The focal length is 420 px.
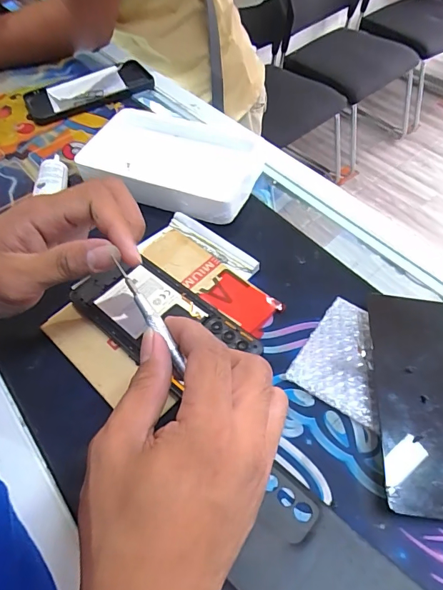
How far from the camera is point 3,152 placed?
52.7cm

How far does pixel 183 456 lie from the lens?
0.18 meters

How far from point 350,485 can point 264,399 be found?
119 millimetres

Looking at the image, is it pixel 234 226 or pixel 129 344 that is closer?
pixel 129 344

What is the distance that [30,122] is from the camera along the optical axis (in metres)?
0.56

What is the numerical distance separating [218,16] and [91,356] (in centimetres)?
64.6

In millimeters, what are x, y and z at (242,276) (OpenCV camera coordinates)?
(20, -18, 395)

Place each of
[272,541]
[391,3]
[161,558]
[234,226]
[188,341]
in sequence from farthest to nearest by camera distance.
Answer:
1. [391,3]
2. [234,226]
3. [272,541]
4. [188,341]
5. [161,558]

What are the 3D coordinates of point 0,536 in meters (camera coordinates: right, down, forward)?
(-0.123, 0.135, 0.235)

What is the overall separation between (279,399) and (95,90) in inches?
21.15

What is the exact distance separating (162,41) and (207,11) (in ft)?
0.29

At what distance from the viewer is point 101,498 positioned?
0.18m

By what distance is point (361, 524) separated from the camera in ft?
0.88

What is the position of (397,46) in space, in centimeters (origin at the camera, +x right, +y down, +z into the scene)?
(61.1, -86.4, 146.1)

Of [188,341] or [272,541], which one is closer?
[188,341]

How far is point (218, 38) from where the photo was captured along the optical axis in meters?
0.73

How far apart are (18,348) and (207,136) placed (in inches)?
11.96

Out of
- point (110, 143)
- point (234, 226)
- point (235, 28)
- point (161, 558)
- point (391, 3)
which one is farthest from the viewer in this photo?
point (391, 3)

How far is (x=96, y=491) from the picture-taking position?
18.4cm

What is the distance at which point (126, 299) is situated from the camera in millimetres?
374

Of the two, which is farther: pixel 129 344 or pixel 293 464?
pixel 129 344

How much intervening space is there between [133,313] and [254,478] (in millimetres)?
203

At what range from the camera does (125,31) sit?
0.72m
